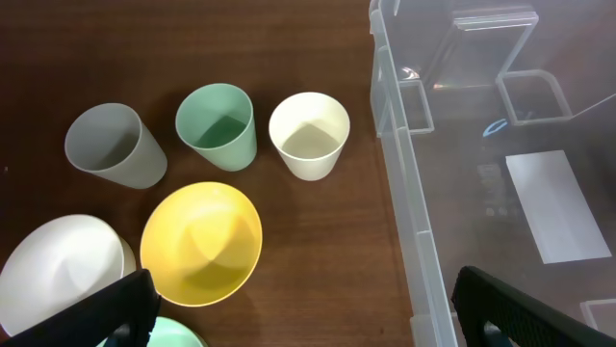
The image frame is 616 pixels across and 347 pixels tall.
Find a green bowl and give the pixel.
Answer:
(173, 334)

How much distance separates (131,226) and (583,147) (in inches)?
21.46

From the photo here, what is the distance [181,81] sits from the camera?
432mm

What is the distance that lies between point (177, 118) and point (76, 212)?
0.610 feet

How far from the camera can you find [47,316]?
0.312 meters

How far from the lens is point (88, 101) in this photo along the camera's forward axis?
42.5 cm

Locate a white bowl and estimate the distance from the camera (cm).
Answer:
(58, 275), 33.2 cm

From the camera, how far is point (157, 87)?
1.412ft

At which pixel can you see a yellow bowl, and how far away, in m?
[201, 244], 0.344 m

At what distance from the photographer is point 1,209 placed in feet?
1.216

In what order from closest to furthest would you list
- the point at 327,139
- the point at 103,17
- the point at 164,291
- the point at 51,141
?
the point at 164,291, the point at 327,139, the point at 51,141, the point at 103,17

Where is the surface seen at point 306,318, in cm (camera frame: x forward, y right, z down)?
(31.7, -0.3, 14.6)

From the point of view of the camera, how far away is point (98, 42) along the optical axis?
46.5cm

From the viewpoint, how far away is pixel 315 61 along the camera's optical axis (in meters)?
0.437

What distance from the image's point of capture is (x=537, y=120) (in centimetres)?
39.0

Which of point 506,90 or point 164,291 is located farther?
point 506,90

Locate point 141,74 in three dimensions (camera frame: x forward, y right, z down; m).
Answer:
(0.439, -0.238, -0.141)

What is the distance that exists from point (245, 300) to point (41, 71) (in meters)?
0.442

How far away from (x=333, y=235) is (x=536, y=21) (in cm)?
31.5

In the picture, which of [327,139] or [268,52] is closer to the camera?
[327,139]
